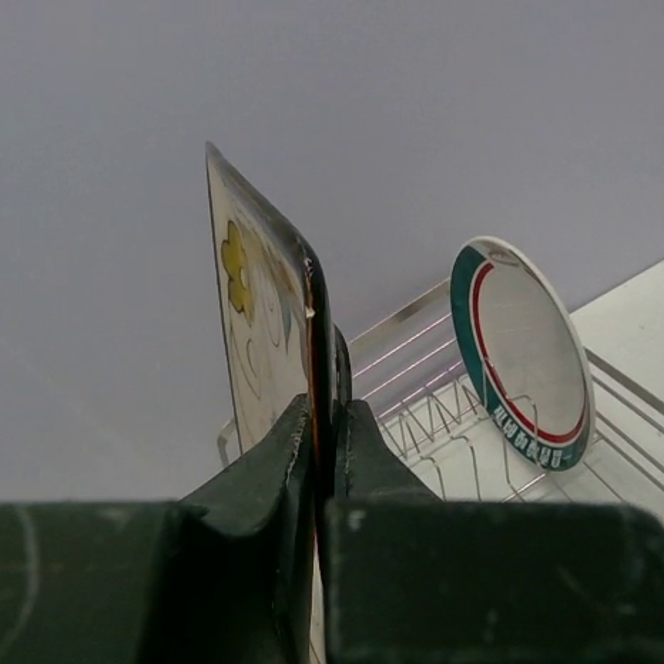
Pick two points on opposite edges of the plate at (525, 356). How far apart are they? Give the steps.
Physical span ~ 19.1 cm
Opposite edges: (474, 240), (571, 467)
Span in pixels = sqrt((571 - 474)**2 + (467 - 240)**2) = 247 px
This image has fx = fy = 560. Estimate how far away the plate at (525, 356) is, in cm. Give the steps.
Depth = focal length * physical span / span in pixels = 560 * 19.1 / 247 = 43.3 cm
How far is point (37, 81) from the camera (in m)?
0.380
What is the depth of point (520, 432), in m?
0.498
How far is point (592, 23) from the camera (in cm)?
46.2
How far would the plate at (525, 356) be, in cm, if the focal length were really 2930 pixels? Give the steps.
Depth = focal length * physical span / span in pixels = 2930 * 19.1 / 247 = 226.6 cm
